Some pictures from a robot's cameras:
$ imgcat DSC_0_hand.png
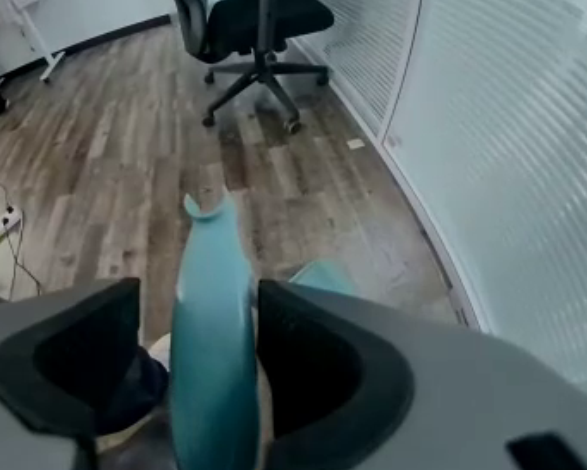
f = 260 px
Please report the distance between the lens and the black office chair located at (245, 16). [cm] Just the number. 73.6
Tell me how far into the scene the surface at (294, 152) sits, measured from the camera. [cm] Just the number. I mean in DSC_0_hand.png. 103.1
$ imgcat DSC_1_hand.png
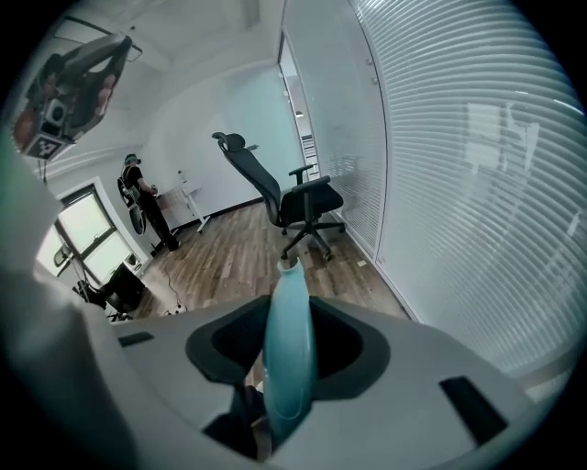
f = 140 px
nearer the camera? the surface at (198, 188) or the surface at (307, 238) surface at (307, 238)
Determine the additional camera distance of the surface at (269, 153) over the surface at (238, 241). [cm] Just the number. 49.2
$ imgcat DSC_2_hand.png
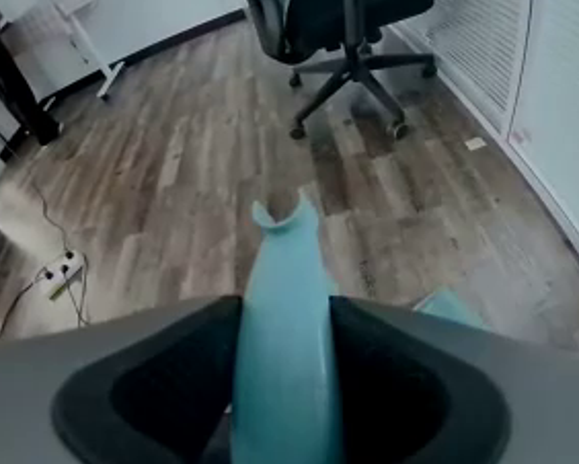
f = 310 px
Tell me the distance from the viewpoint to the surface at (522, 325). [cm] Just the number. 63.1
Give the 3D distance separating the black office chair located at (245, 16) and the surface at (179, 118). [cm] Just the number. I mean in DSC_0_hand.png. 61.6
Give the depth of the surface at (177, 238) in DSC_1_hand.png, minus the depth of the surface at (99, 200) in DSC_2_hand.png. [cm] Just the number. 97.1
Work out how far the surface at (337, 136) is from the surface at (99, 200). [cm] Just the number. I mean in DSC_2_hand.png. 117.8
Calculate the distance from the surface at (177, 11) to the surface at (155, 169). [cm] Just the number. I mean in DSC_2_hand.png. 169.8
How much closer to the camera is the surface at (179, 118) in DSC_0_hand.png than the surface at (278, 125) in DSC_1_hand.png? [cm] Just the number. 86.6
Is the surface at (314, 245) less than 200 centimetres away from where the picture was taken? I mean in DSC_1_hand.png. yes
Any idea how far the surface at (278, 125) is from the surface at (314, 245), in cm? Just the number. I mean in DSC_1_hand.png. 209.2
